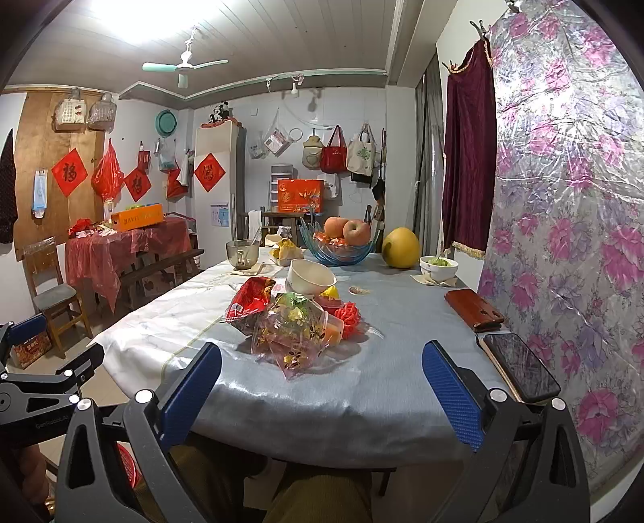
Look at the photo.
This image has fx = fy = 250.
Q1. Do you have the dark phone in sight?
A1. yes

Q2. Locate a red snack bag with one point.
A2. <252, 301>

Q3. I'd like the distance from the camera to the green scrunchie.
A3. not found

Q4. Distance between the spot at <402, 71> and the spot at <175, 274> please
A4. approximately 288.6cm

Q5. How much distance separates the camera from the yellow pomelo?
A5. approximately 73.1cm

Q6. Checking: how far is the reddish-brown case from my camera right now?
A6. approximately 43.5cm

